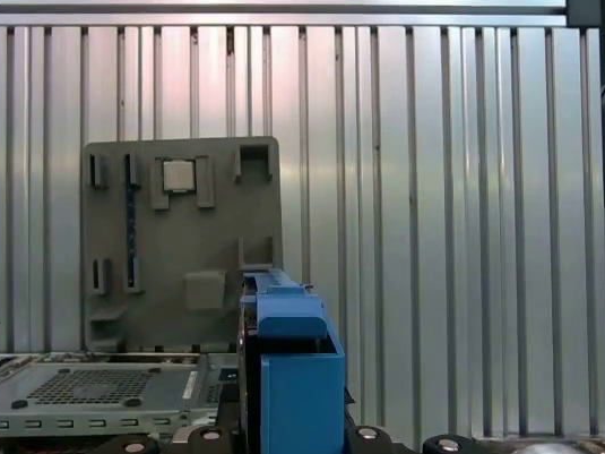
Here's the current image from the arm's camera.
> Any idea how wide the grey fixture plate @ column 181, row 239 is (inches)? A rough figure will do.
8 inches
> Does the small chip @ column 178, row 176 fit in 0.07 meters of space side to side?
yep
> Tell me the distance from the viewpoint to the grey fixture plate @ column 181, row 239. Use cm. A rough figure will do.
48 centimeters
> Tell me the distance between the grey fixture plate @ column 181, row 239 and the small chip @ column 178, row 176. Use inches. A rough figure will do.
3 inches
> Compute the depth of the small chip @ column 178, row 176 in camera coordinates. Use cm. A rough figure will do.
47 centimeters
